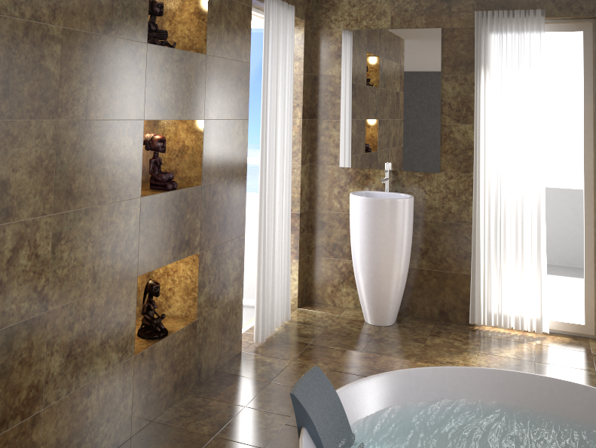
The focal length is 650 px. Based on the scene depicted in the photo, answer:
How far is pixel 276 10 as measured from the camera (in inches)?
166

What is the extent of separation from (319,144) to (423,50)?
3.62 feet

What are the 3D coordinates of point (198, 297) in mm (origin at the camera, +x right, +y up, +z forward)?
(-538, -382, 3687)

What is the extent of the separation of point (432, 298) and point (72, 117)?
3299 mm

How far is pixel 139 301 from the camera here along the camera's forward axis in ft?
12.0

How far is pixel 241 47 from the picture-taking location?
387 centimetres

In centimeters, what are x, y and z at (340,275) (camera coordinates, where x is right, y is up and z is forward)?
(33, -38, 529)

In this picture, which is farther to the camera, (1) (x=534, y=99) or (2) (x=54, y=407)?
(1) (x=534, y=99)

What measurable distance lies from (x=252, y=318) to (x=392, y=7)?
2552 millimetres

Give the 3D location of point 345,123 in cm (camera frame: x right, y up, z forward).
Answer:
(37, 77, 508)

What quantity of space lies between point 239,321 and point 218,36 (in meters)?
1.76

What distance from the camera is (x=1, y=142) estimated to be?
2.19 m

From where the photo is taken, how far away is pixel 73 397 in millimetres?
2776

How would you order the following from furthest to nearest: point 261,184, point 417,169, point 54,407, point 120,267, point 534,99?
1. point 417,169
2. point 534,99
3. point 261,184
4. point 120,267
5. point 54,407

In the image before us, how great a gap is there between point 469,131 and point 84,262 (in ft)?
10.1

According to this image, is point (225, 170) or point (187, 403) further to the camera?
point (225, 170)

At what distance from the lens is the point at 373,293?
4813 millimetres

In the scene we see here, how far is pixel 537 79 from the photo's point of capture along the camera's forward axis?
453cm

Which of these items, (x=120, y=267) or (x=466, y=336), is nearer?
(x=120, y=267)

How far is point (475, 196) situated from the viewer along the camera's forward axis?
15.7ft

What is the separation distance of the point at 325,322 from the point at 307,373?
182 centimetres

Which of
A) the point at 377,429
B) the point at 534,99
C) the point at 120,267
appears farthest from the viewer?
the point at 534,99

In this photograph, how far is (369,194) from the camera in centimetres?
503
